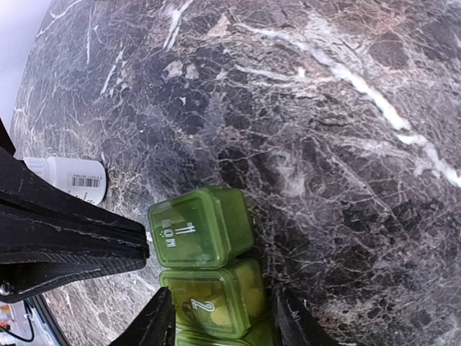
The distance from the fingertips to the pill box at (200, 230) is 3.4 cm.
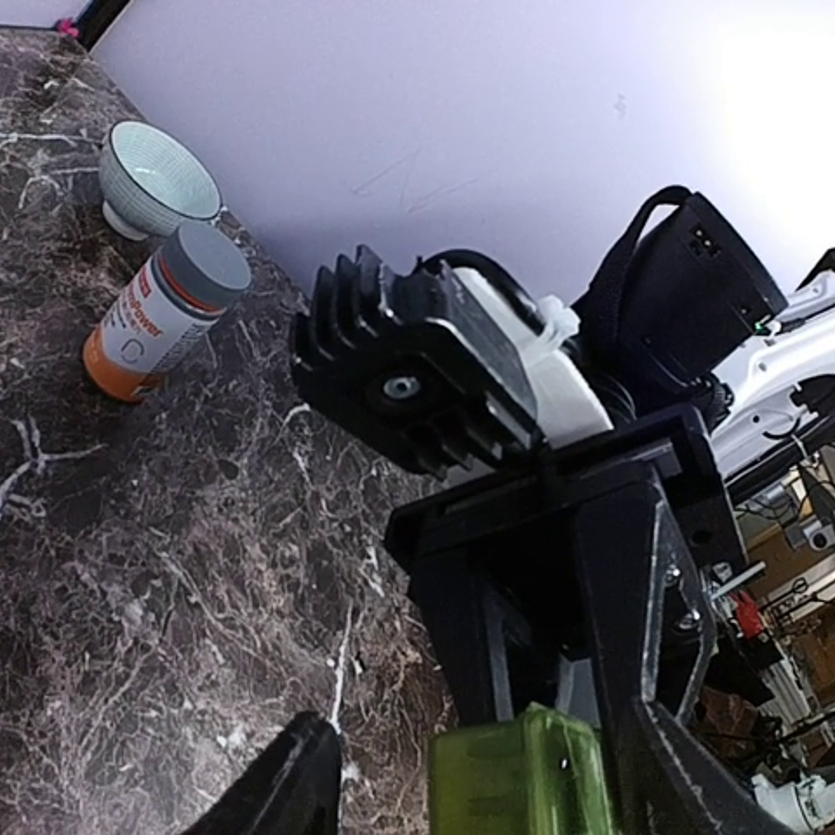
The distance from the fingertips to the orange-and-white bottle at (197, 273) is 25.8 cm.
